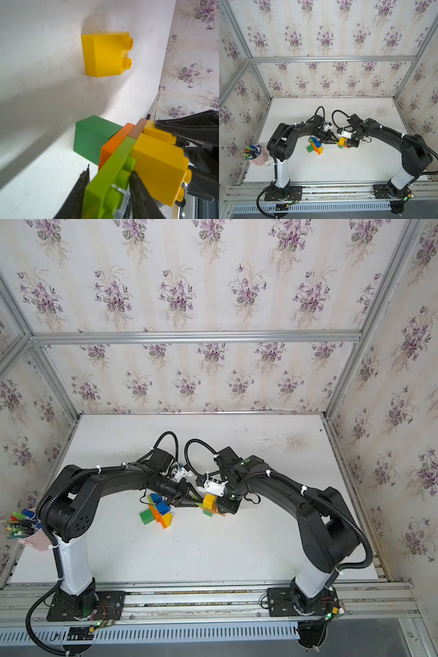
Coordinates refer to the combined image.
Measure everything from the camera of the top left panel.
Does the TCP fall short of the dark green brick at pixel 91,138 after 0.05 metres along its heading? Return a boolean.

False

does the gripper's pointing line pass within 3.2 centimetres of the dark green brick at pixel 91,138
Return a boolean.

True

